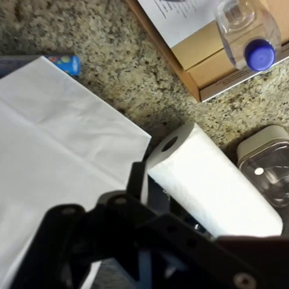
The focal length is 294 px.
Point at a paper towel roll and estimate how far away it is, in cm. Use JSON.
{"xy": [211, 185], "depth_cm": 54.6}
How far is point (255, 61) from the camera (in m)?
0.285
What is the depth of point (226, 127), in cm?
61.9
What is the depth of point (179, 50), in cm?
48.6
